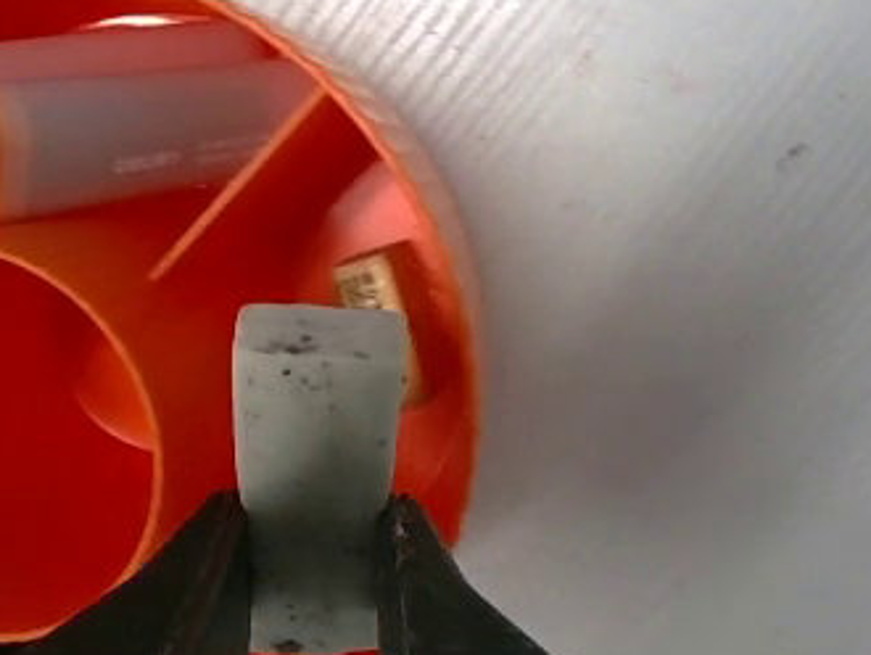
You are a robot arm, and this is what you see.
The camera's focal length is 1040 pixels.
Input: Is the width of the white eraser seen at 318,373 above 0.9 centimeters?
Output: Yes
